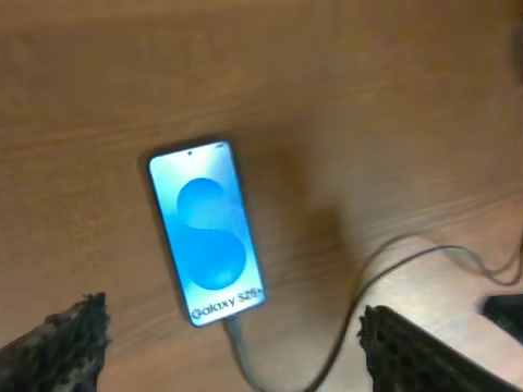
Confirm or deny: the phone is wider than 3 cm.
yep

How long is the phone from one end to the other (cm)?
15.7

In this picture, how far from the camera is the phone (cm)?
30.7

